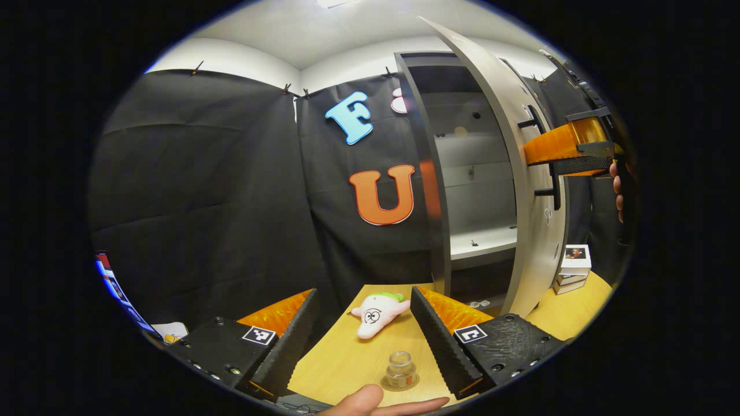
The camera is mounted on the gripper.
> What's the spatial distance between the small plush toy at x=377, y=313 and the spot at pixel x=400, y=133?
Around 34 in
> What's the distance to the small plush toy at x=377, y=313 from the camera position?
Around 20 in
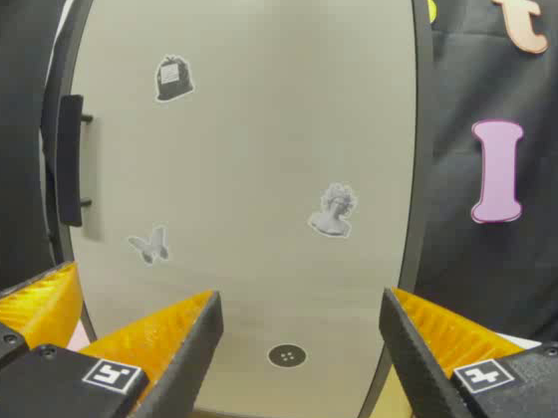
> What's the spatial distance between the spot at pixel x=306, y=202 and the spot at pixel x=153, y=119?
Around 6 in
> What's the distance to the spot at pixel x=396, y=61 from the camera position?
Around 10 in
